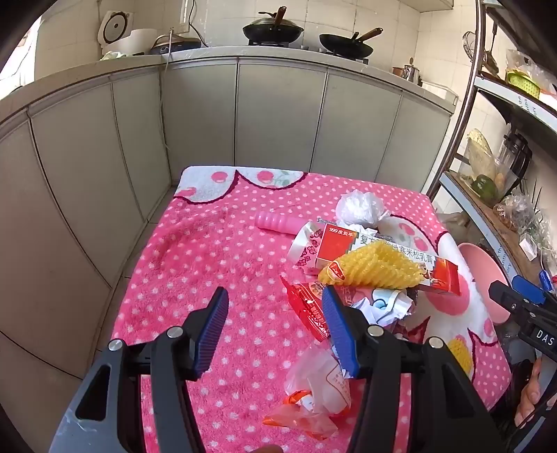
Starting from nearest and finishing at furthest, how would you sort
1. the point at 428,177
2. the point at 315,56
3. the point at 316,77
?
the point at 315,56, the point at 316,77, the point at 428,177

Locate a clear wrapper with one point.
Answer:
(317,394)

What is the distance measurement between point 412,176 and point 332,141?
0.57 m

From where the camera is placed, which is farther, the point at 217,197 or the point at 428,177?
the point at 428,177

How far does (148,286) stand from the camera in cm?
19.9

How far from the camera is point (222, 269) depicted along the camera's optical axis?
23.7cm

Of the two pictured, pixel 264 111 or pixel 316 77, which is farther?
pixel 264 111

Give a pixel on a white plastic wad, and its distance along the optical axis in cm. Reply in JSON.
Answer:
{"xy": [360, 207], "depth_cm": 28.1}

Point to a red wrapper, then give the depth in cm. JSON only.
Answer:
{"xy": [308, 307], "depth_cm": 17.6}

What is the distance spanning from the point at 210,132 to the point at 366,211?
0.91 meters

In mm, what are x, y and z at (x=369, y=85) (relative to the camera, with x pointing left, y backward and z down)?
(-427, -740, -694)

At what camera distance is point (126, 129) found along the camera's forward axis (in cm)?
57.3

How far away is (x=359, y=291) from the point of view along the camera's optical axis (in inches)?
6.61

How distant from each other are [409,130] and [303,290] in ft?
3.75

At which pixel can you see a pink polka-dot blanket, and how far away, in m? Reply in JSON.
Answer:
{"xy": [216, 265], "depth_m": 0.239}

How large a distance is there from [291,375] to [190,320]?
105 millimetres

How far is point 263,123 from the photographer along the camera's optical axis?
0.90m

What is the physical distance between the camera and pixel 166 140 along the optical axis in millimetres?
916

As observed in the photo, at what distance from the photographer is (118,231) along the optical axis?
25.19 inches

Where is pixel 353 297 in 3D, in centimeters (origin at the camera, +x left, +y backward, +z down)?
(-6.8, -17.6, 5.3)

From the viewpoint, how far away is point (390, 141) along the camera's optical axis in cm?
93.9

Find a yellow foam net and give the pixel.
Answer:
(376, 270)

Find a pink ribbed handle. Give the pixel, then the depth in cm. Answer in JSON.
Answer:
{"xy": [279, 221], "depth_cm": 27.7}
